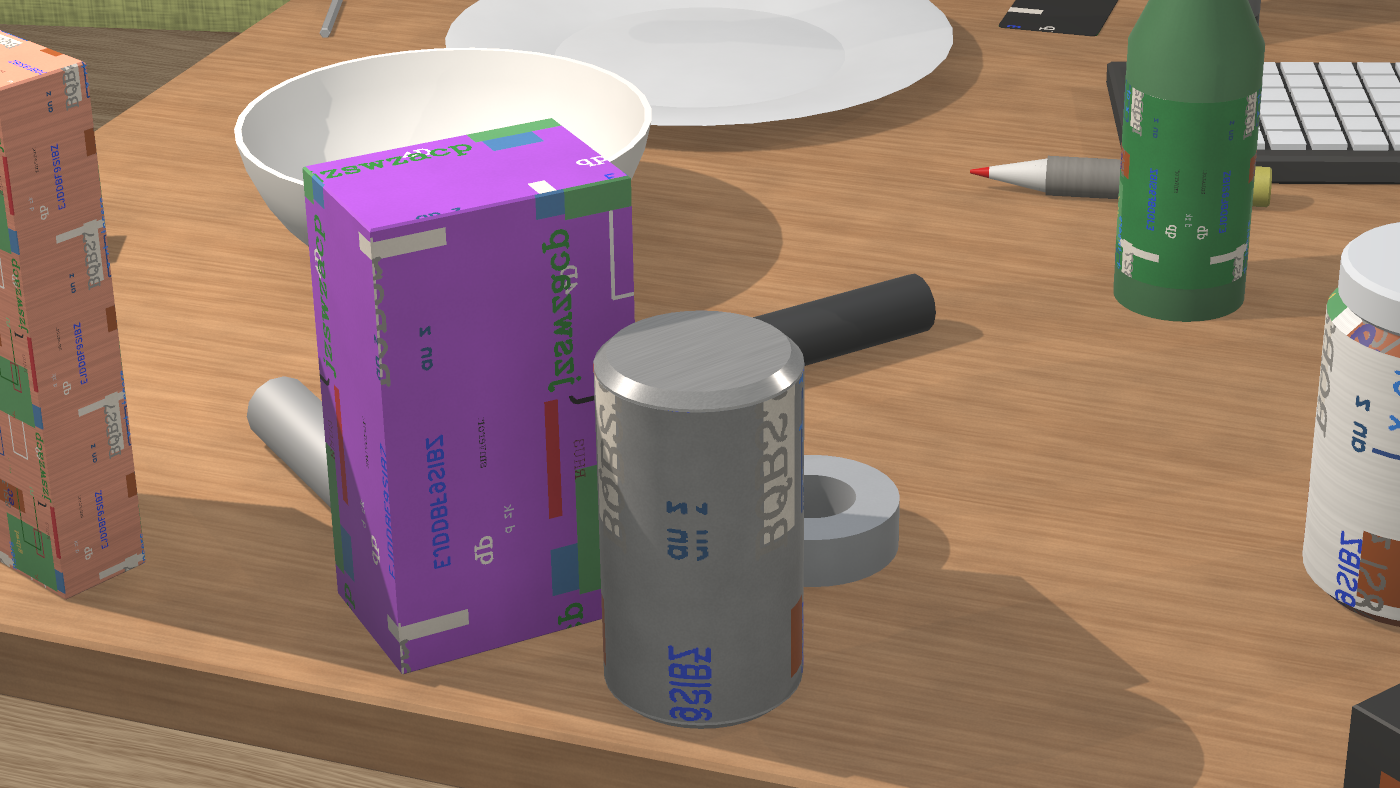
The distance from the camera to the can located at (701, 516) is 34 in.
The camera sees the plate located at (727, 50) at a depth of 57 in.
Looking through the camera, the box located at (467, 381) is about 35 in away.
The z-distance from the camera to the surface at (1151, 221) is 45 in.
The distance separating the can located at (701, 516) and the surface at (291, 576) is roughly 8 in.
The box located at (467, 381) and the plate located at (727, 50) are 24 in apart.
